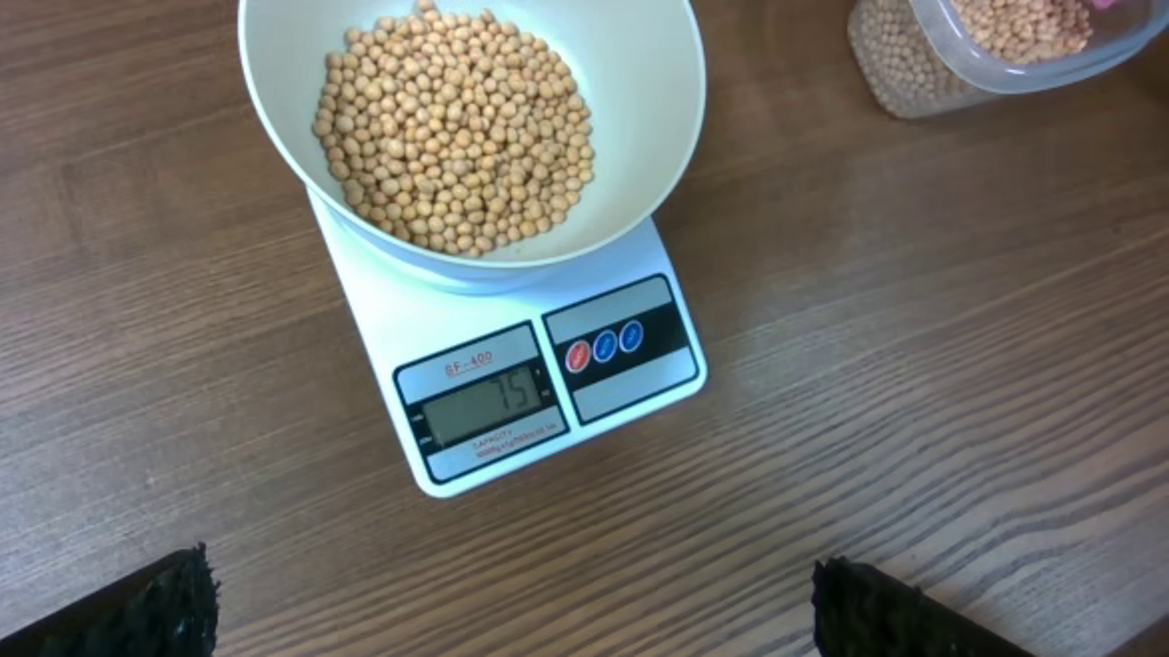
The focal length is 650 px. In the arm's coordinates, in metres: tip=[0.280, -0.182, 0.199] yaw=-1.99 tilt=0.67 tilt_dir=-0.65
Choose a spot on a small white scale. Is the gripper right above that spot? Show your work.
Small white scale: at (522, 368)
Where the gripper would land: (443, 520)
Offset right in the image: about 0.033 m
Offset up in the image: about 0.069 m
Image right, in the arm's axes = (cos(yaw), sin(yaw)) = (cos(-1.99), sin(-1.99)) = (-0.407, -0.913)
Image up, in the arm's axes = (-sin(yaw), cos(yaw)) = (0.913, -0.407)
Move = offset right * image right + offset up * image up = 0.033 * (-0.407, -0.913) + 0.069 * (0.913, -0.407) = (0.050, -0.058) m
Target = tip + move = (0.280, -0.182) + (0.050, -0.058) = (0.330, -0.240) m
Length of the move = sqrt(0.050^2 + (-0.058)^2) = 0.077 m
Lined up (within 0.02 m)? 0.077 >= 0.02, so no
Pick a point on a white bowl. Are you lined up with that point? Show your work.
White bowl: at (630, 42)
Where the gripper would land: (443, 520)
Offset right in the image: about 0.067 m
Offset up in the image: about 0.203 m
Image right, in the arm's axes = (cos(yaw), sin(yaw)) = (cos(-1.99), sin(-1.99)) = (-0.407, -0.913)
Image up, in the arm's axes = (-sin(yaw), cos(yaw)) = (0.913, -0.407)
Move = offset right * image right + offset up * image up = 0.067 * (-0.407, -0.913) + 0.203 * (0.913, -0.407) = (0.158, -0.144) m
Target = tip + move = (0.280, -0.182) + (0.158, -0.144) = (0.438, -0.326) m
Length of the move = sqrt(0.158^2 + (-0.144)^2) = 0.214 m
Lined up (within 0.02 m)? 0.214 >= 0.02, so no
